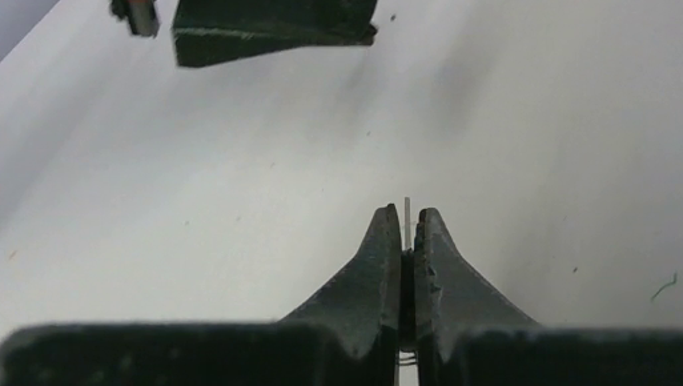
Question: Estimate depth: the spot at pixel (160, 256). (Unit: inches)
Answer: 16.0 inches

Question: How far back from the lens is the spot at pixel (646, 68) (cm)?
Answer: 30.9 centimeters

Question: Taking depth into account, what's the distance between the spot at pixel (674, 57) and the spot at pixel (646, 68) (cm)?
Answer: 1.6 centimeters

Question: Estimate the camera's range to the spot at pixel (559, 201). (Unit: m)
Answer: 0.291 meters

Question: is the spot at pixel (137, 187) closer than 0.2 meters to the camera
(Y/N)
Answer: N

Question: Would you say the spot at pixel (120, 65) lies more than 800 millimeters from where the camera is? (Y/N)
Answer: N

